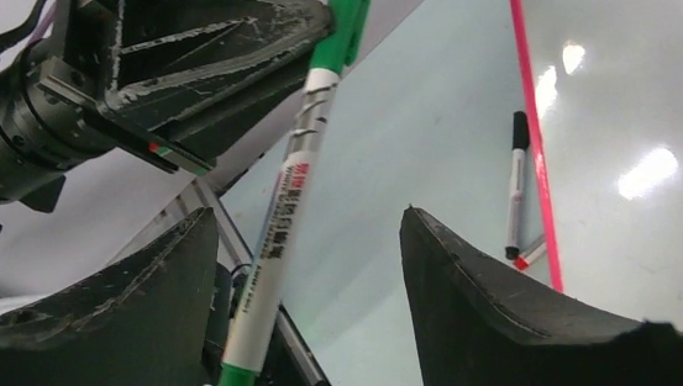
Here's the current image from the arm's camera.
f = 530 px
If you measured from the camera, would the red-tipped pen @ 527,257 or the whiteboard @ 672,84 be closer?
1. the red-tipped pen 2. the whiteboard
2
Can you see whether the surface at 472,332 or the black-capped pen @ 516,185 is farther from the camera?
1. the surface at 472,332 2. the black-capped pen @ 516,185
2
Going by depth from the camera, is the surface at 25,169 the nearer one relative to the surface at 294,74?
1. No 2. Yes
1
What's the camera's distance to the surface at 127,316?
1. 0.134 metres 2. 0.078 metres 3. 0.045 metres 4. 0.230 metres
2
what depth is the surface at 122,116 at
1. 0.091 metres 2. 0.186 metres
2
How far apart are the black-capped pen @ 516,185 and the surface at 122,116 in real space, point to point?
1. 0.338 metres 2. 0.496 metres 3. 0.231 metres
1
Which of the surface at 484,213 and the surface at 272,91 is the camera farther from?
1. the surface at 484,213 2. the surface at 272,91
1
